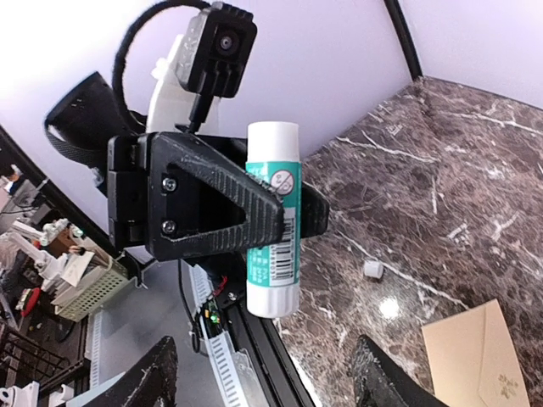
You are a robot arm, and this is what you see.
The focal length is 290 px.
### To list the envelope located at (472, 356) after the small white cap located at (272, 140) when naming things across the image from one edge to the other, which edge, right or left, do you begin at? Answer in JSON.
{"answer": "left"}

### If I exchange the positions of the small white cap located at (272, 140) and the envelope, which way does the envelope travel in this photo, left or right? Answer in JSON.
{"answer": "left"}

### Making a collage where they overlap and the real depth order is kept, which of the envelope or the small white cap located at (272, 140) goes behind? Answer in JSON.
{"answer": "the envelope"}

### For an observer way out past the small white cap located at (272, 140) and the envelope, facing the camera, which would be the background object, the small white cap located at (272, 140) or the envelope? Answer in JSON.
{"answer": "the small white cap"}

### In a coordinate system for this image where y increases upward, would the small white cap located at (272, 140) get a higher y value than the envelope? Answer in JSON.
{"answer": "yes"}

